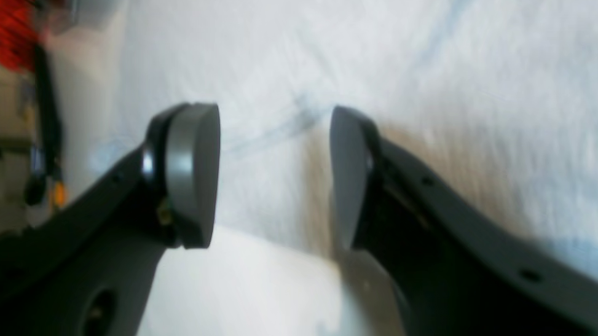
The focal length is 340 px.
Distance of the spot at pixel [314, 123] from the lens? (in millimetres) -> Its depth is about 227 mm.
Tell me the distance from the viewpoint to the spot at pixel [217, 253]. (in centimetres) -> Around 29.4 cm.
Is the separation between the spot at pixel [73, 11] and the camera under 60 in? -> yep
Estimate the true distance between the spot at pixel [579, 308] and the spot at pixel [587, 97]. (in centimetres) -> 12.3 cm
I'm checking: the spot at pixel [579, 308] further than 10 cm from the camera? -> nope
